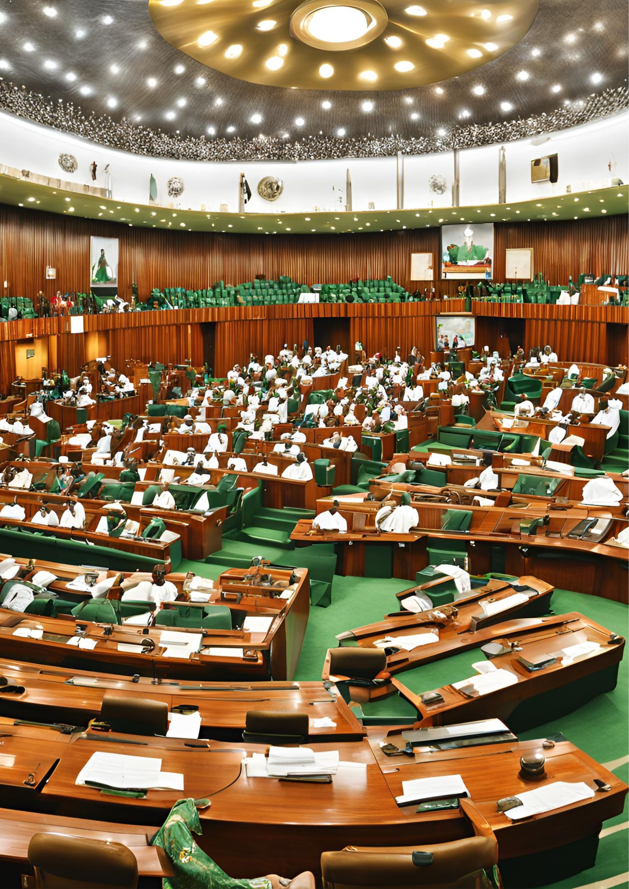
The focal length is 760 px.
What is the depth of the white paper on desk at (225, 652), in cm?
609.8
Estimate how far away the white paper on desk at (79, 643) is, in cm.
616.4
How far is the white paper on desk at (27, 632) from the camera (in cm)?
625.8
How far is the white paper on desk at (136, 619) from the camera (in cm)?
684.8
